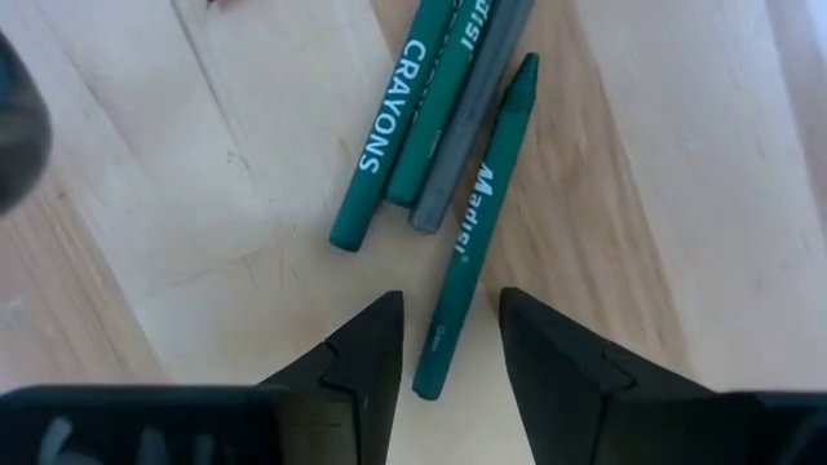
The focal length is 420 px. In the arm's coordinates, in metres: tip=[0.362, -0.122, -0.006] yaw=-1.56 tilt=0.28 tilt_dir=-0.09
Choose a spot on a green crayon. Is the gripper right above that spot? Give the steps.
Green crayon: pixel (472, 246)
Where the gripper would land: (454, 310)
Gap right in the image ~ 0.003 m
Gap up in the image ~ 0.017 m
Image right, in the arm's axes = (cos(yaw), sin(yaw)) = (cos(-1.56), sin(-1.56)) = (0.011, -1.000)
Image up, in the arm's axes = (-sin(yaw), cos(yaw)) = (1.000, 0.011)
Move = gap right * image right + gap up * image up = 0.003 * (0.011, -1.000) + 0.017 * (1.000, 0.011) = (0.017, -0.003) m
Goal = tip + move = (0.362, -0.122) + (0.017, -0.003) = (0.379, -0.125) m
Distance to move = sqrt(0.017**2 + (-0.003)**2) = 0.017 m
Lined up (within 0.02 m)? 0.017 < 0.02, so yes
